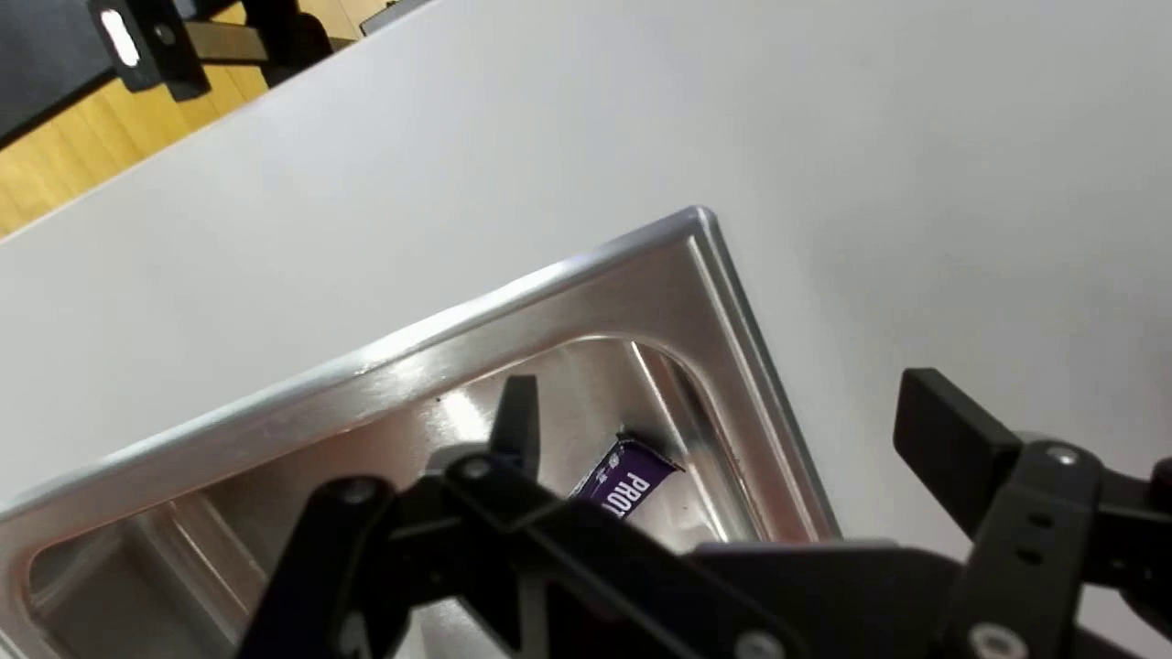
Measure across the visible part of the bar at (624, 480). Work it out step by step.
Actual span ≈ 2.8 cm
Opposite edges: (600, 461), (646, 498)
Span in pixels = √((646 - 600)² + (498 - 461)²) = 59 px
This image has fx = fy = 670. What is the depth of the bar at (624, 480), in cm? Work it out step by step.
Distance from the camera = focal length · actual span / span in pixels = 670 · 2.8 / 59 = 31.8 cm
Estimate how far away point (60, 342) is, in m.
0.318
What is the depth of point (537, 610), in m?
0.100
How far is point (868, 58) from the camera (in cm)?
24.3
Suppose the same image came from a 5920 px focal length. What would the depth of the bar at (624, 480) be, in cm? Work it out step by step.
Distance from the camera = focal length · actual span / span in pixels = 5920 · 2.8 / 59 = 280.9 cm
